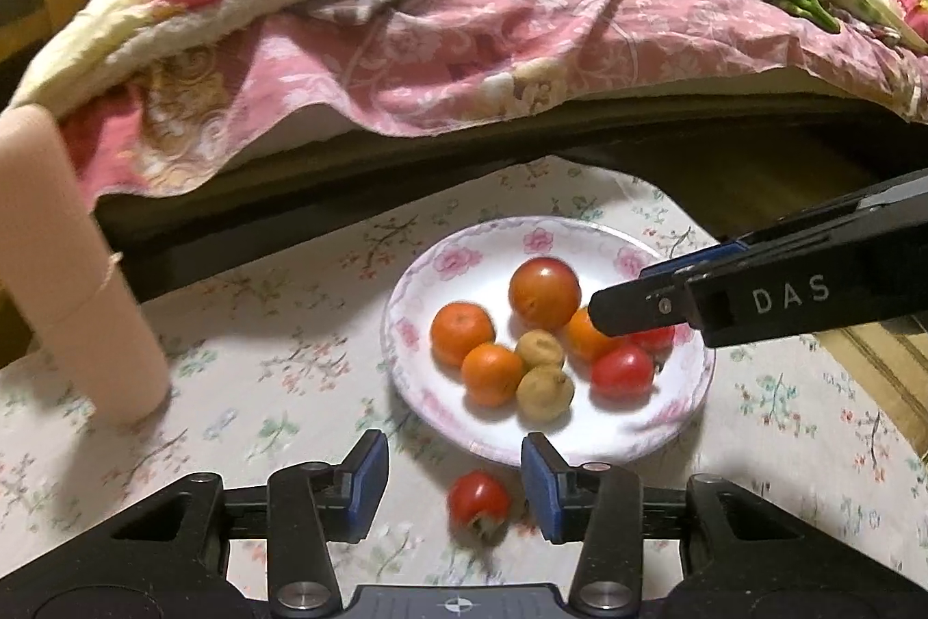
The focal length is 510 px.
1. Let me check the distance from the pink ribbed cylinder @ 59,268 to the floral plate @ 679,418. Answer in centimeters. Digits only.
29.8
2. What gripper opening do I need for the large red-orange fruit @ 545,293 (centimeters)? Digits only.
4.1
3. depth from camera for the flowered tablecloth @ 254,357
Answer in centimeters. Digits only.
29.9
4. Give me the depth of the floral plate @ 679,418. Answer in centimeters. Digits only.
22.4
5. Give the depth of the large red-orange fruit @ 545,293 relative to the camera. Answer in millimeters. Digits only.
277
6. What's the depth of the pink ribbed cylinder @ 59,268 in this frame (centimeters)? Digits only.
18.2
